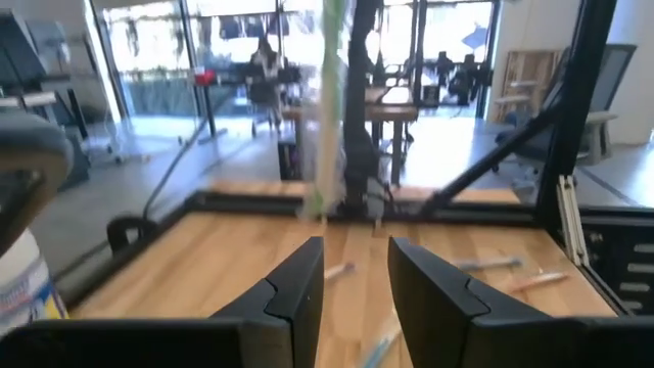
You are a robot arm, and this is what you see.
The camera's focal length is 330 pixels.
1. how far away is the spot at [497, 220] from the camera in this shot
The spot at [497, 220] sits about 617 mm away.
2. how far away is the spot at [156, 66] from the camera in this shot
The spot at [156, 66] sits about 4456 mm away.
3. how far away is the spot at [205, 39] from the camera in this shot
The spot at [205, 39] sits about 4195 mm away.
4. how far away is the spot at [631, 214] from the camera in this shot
The spot at [631, 214] sits about 604 mm away.
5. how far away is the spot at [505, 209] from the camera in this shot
The spot at [505, 209] sits about 646 mm away.
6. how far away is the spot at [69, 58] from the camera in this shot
The spot at [69, 58] sits about 3854 mm away.
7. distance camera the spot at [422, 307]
The depth is 78 mm.
